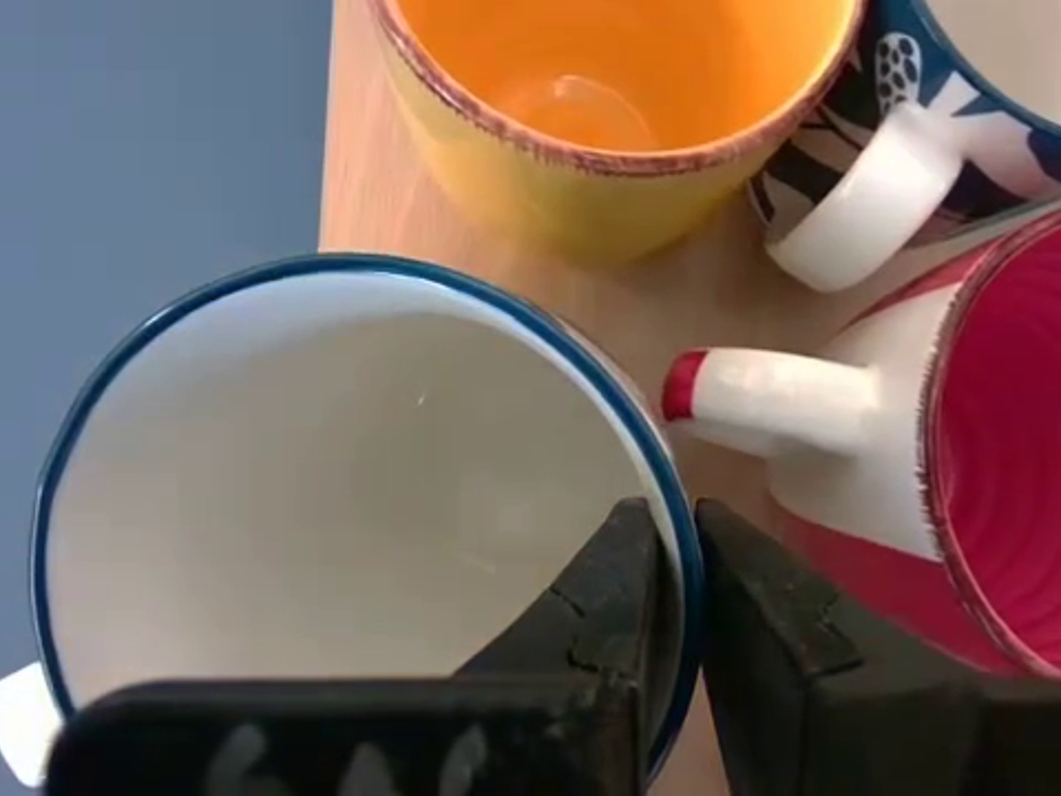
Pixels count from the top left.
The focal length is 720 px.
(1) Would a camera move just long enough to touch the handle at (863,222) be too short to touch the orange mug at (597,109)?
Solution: yes
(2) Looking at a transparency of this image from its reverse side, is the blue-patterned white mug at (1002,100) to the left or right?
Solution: left
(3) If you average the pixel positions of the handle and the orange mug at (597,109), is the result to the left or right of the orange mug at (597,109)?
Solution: right
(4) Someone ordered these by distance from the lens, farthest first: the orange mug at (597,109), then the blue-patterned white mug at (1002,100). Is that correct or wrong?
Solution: correct
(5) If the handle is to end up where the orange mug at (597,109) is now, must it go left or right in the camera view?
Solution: left
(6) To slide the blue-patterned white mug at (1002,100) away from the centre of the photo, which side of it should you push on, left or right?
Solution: left
